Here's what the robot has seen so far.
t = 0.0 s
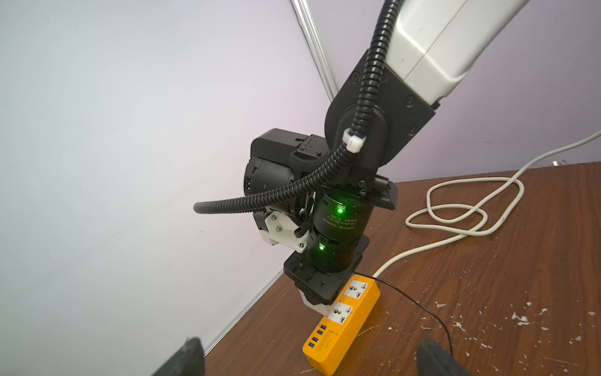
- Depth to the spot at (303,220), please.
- 27 cm
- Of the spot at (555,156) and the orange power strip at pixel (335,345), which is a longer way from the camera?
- the spot at (555,156)
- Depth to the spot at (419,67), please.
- 15 cm
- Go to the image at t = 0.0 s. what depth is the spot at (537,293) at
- 30 cm
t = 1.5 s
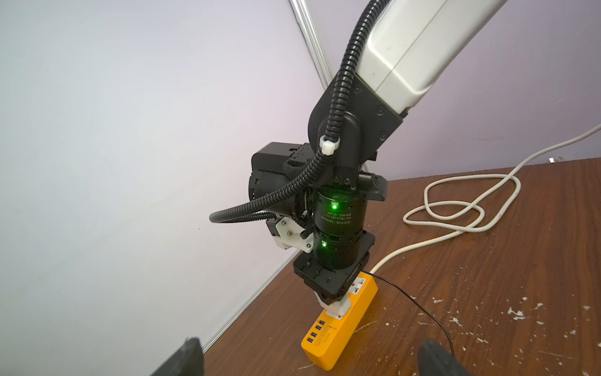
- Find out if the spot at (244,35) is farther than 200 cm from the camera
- no
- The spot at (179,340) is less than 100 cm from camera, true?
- yes
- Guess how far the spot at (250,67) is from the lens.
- 63 cm
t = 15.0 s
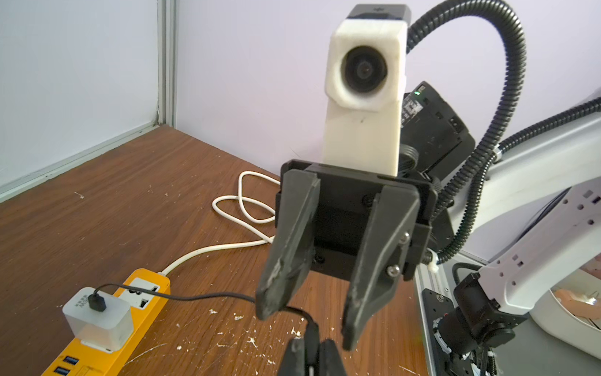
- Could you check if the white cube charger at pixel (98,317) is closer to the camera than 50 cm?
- yes
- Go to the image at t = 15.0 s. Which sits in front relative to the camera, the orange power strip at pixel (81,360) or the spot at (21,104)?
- the orange power strip at pixel (81,360)
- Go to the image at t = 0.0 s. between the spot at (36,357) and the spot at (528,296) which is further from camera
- the spot at (36,357)
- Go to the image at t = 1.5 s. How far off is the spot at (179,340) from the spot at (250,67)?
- 60 cm
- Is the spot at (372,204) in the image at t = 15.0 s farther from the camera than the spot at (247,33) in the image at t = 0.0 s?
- no
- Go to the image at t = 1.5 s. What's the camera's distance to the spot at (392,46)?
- 17 cm
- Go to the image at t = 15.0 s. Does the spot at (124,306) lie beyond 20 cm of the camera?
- yes
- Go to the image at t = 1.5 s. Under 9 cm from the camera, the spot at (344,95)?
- no
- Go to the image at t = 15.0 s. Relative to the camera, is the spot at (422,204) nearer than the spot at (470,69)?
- yes
